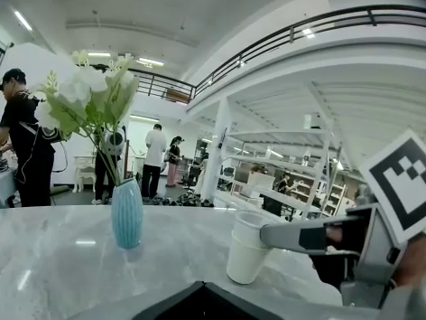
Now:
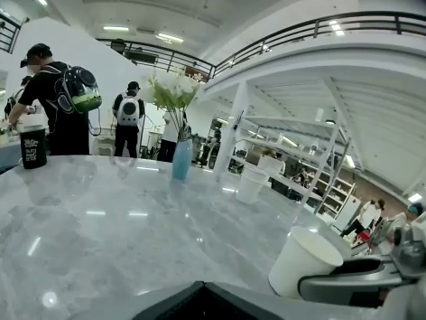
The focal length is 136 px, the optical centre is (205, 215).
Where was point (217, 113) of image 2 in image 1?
[201, 133]
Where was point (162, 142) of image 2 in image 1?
[145, 167]
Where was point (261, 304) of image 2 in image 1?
on the gripper
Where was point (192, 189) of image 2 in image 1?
[142, 277]
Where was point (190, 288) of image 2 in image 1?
on the gripper
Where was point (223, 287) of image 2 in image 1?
on the gripper
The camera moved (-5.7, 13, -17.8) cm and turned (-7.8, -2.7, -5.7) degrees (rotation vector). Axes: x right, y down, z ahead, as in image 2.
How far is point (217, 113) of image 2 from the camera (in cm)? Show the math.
In image 1: (201, 133)
Lens distortion: too large to triangulate
Depth by eye ≈ 444.3 cm
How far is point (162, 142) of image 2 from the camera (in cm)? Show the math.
In image 1: (145, 167)
Lens distortion: too large to triangulate
Depth by eye ≈ 242.0 cm
